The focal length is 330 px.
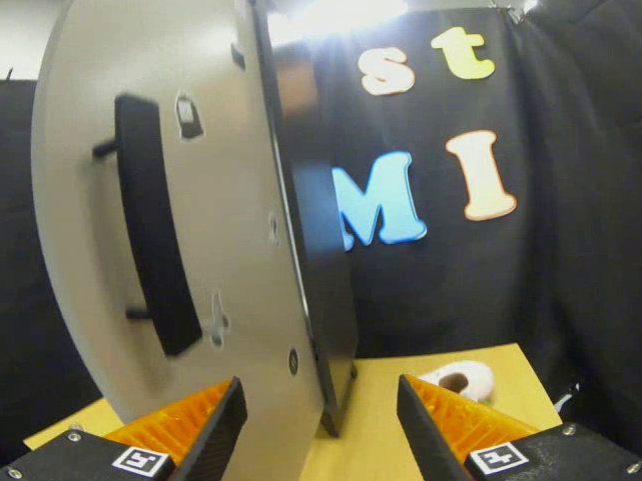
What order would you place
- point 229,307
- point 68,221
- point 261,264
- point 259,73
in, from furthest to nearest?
point 259,73 > point 261,264 > point 229,307 > point 68,221

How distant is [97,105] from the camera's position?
126 mm

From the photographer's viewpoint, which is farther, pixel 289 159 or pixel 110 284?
pixel 289 159

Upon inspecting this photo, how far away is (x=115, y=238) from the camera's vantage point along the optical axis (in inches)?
5.53

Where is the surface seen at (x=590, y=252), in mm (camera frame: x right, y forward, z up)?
(728, 639, -38)

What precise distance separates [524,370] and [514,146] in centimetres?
70.3

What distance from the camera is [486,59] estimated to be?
2.683ft

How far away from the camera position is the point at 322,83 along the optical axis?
99.2 cm

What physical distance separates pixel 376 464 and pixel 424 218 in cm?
71.1

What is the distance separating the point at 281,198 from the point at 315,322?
0.207 m

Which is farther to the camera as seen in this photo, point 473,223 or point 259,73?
point 473,223

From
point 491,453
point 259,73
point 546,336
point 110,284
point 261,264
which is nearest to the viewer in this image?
point 491,453

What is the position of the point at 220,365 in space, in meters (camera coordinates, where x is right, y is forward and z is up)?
(-0.076, 0.217, -0.108)

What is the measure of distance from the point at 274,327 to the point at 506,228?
749mm

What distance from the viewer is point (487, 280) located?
2.667 ft

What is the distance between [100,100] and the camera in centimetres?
12.8

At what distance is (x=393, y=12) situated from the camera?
0.916 m

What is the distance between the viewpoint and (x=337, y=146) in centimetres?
96.0

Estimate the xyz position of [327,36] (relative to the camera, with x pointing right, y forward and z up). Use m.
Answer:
(0.024, 0.983, 0.877)

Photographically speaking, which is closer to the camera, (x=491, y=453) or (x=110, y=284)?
(x=491, y=453)

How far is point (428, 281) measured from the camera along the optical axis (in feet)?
2.828

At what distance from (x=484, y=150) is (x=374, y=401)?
0.817m

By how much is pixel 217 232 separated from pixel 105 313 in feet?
0.448
